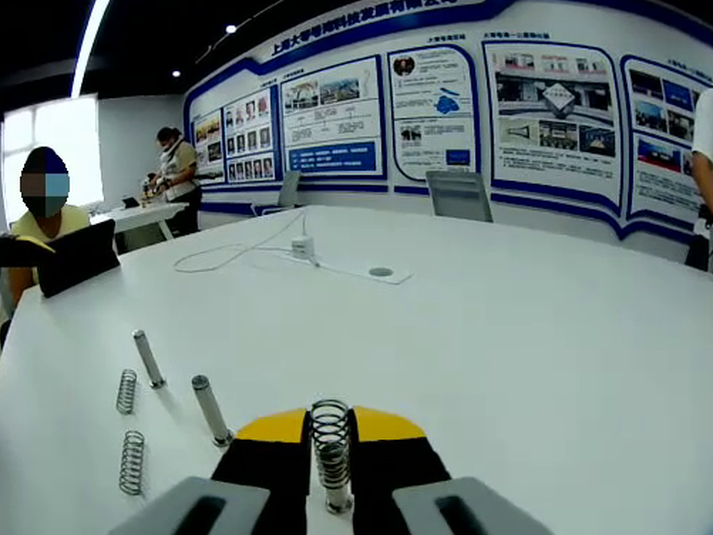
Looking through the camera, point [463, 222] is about ninety-one centimetres away.
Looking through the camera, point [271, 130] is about two hundred ninety centimetres away.
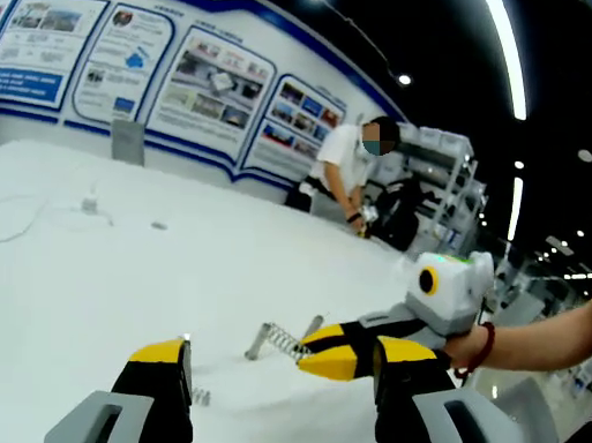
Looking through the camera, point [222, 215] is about seventy-seven centimetres away.
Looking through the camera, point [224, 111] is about two hundred two centimetres away.
